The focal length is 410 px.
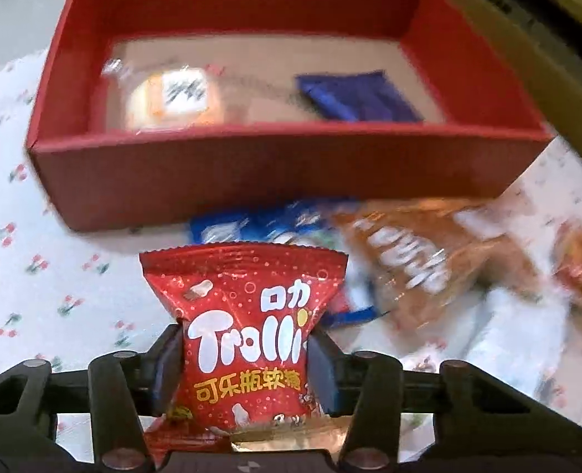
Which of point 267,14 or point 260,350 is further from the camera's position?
point 267,14

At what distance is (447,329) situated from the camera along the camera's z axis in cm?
21.4

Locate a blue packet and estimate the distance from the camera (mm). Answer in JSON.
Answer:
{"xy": [360, 96], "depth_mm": 267}

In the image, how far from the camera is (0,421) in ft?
0.187

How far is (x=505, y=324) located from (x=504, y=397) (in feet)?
0.522

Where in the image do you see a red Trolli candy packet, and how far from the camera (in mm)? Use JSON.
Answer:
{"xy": [247, 333], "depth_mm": 133}

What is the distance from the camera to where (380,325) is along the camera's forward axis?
20.8 centimetres

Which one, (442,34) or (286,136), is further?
(442,34)

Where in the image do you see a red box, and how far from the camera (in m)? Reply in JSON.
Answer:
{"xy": [288, 170], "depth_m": 0.193}

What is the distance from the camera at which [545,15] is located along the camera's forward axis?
371 mm

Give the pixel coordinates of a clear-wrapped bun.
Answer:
(175, 98)

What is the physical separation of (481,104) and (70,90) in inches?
10.69

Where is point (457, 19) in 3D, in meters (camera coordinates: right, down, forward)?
(0.135, -0.169, 0.275)

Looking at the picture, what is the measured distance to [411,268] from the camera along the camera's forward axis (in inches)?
7.35

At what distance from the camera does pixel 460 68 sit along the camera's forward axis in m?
0.285

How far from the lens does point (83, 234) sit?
0.199 metres

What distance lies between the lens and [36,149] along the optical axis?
0.459 feet

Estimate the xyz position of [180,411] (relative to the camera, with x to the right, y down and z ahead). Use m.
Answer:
(-0.034, 0.056, 0.120)

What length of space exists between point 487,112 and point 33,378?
303mm

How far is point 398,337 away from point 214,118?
0.478 ft

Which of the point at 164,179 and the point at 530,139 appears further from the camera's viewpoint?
the point at 530,139
